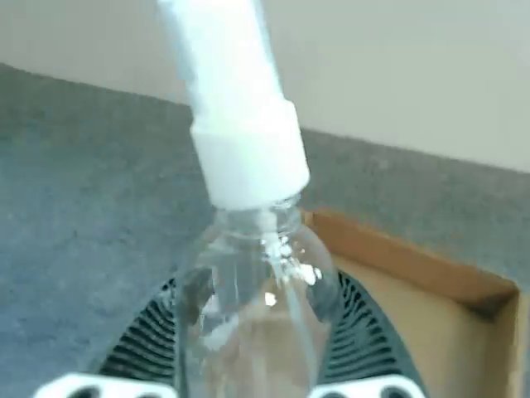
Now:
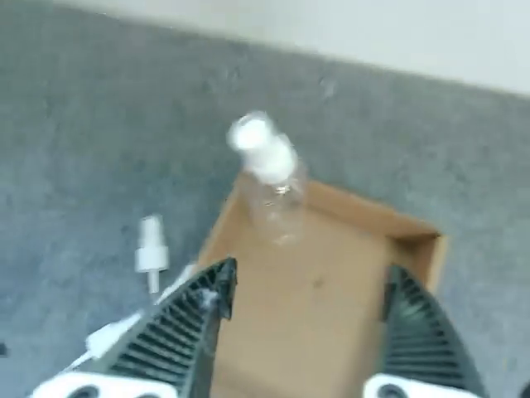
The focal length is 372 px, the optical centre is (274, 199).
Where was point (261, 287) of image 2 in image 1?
hidden
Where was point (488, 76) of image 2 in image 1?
out of view
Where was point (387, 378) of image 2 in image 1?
on the gripper
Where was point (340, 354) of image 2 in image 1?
out of view
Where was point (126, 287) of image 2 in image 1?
hidden
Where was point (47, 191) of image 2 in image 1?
[108, 229]
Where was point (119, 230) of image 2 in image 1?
[169, 270]
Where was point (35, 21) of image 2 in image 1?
[128, 101]
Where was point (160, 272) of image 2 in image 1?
hidden
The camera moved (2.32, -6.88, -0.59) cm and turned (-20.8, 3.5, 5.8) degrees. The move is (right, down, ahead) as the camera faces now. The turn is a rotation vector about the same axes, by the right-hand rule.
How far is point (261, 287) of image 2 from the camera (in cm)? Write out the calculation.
Match in image 1: hidden, so can't triangulate
Depth by eye ≈ 28.6 cm
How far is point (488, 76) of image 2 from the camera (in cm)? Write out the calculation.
Match in image 1: out of view, so can't triangulate
Depth by eye ≈ 33.1 cm
